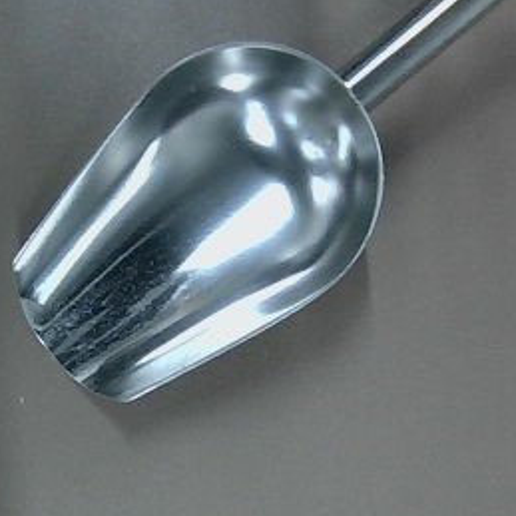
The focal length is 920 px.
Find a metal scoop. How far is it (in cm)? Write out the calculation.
Pixel: (224, 206)
Edges: (222, 46), (379, 202)
Size in the image = √((379 − 222)² + (202 − 46)²) = 221 px
Physical size ≈ 7.8 cm
Depth = focal length × physical size ÷ size in the image = 920 × 7.8 ÷ 221 = 32.5 cm
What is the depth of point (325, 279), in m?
0.33
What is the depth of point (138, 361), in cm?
34.5
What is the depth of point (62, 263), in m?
0.35
